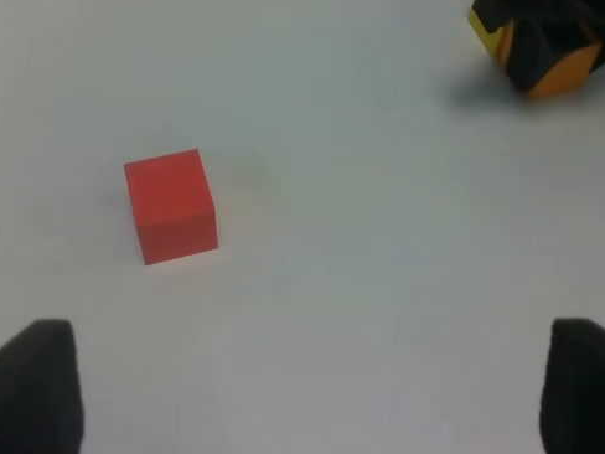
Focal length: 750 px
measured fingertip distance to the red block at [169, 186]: 0.272 m
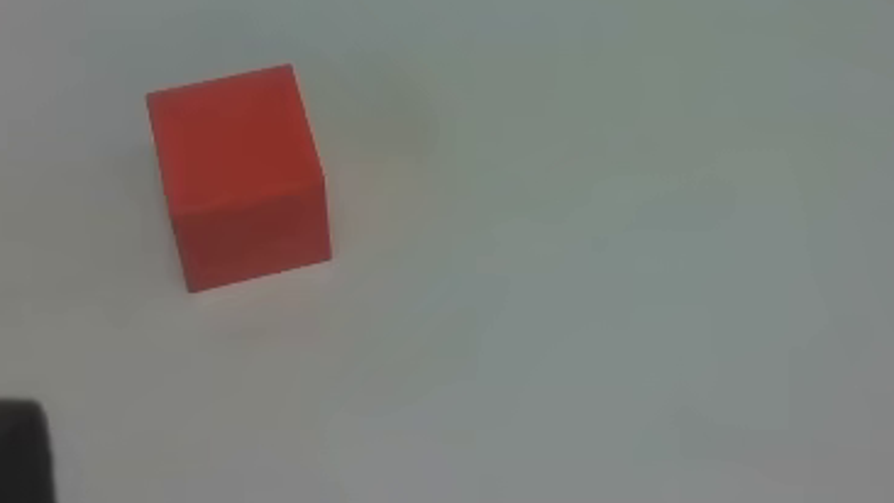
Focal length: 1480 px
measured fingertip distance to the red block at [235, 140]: 0.272 m
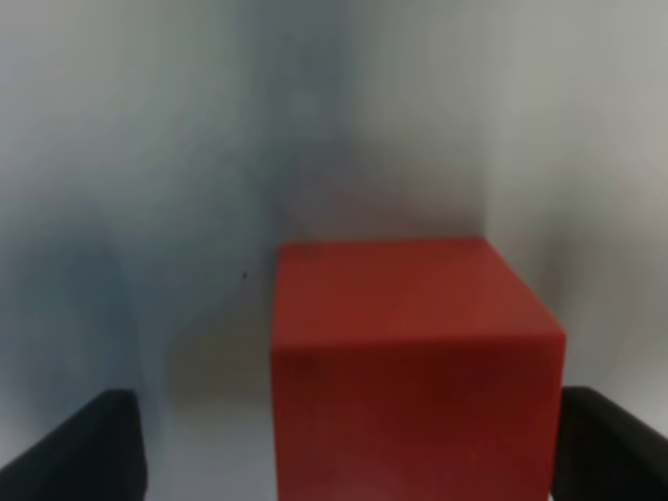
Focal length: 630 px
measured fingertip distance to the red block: 0.043 m
